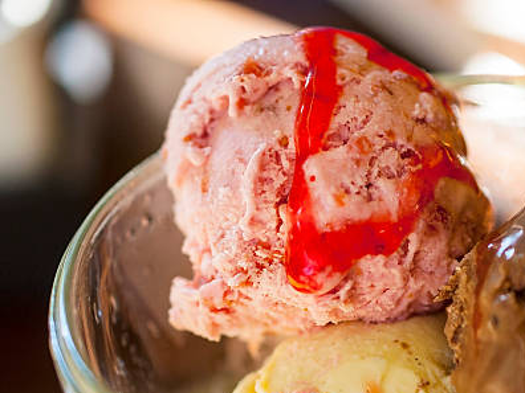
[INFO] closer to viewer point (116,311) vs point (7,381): Point (116,311).
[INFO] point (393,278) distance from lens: 24 cm.
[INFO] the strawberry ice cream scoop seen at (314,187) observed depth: 24 cm.
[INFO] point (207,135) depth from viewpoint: 25 cm.
